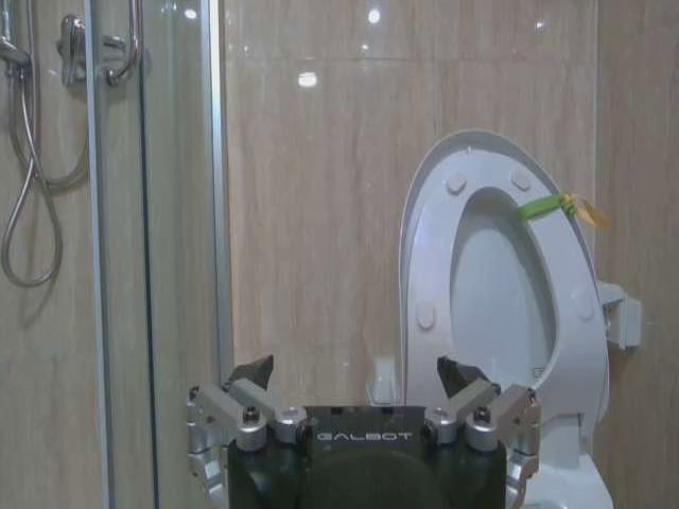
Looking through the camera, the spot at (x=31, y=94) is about 89.6 cm away.
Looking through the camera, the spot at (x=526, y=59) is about 97.7 cm away.
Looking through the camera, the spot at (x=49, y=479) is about 93.5 cm away.
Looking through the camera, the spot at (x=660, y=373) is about 82.7 cm away.
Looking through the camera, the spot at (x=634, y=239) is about 88.5 cm away.
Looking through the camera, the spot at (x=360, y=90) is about 95.9 cm away.
